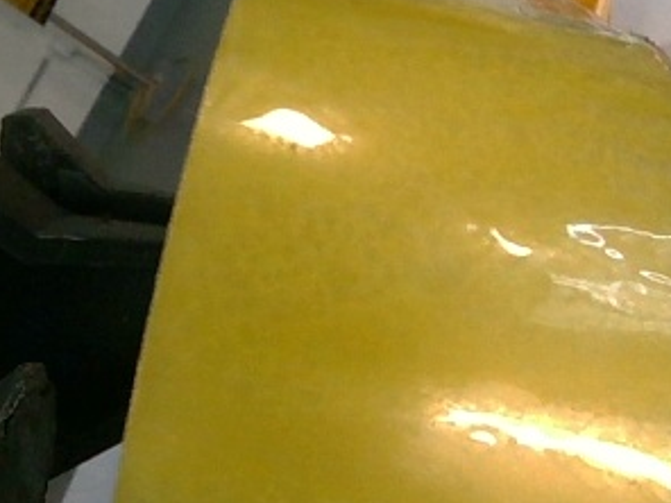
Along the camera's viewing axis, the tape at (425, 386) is 74 mm out.
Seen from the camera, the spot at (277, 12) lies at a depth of 82 mm.
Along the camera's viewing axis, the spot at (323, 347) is 73 mm out.
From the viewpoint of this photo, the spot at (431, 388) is 74 mm away.
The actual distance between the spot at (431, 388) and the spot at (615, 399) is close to 15 mm.
